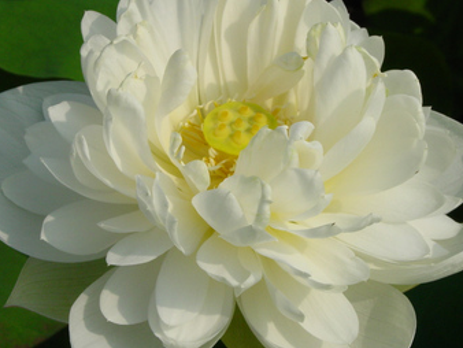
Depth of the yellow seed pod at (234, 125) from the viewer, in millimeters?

~390 millimeters

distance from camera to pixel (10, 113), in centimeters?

~39.9 centimeters

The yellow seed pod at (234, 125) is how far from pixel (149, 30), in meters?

~0.049 meters

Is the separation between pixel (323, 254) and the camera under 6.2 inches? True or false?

False

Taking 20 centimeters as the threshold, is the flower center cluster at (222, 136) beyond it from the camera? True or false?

True

